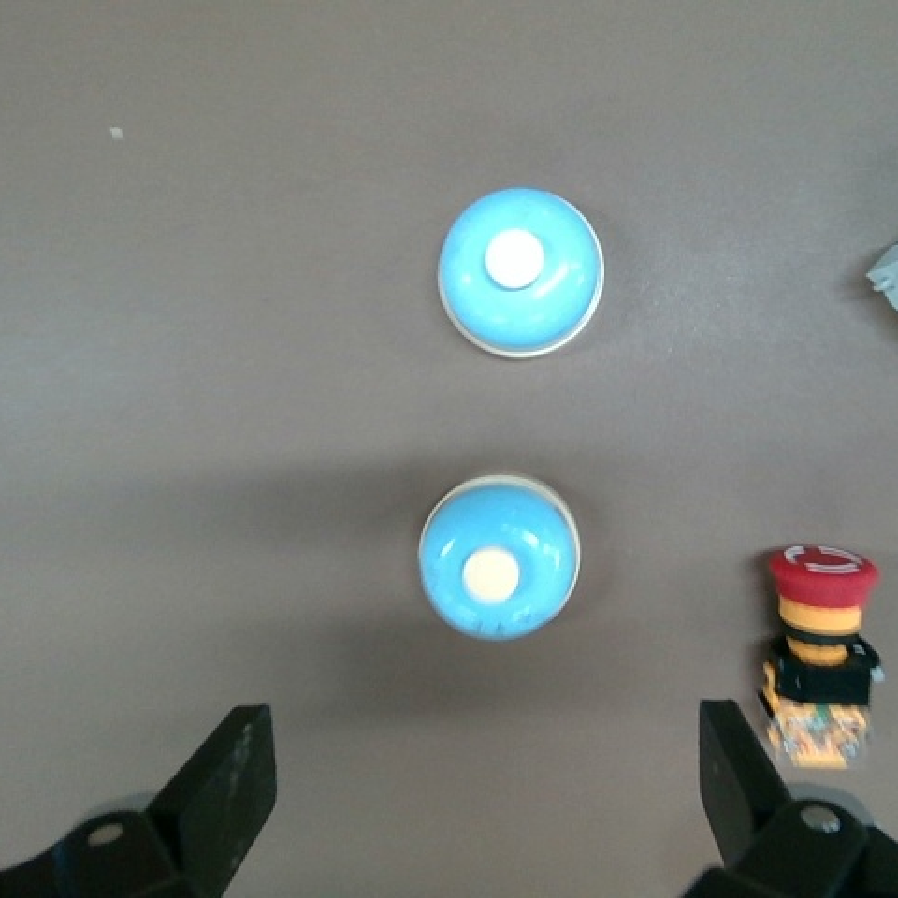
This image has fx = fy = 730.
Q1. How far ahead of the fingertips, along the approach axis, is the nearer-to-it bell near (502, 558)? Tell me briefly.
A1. Around 99 millimetres forward.

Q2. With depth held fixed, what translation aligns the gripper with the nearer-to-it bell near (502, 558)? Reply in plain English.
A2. 0 millimetres to the right and 10 millimetres up, then it's aligned.

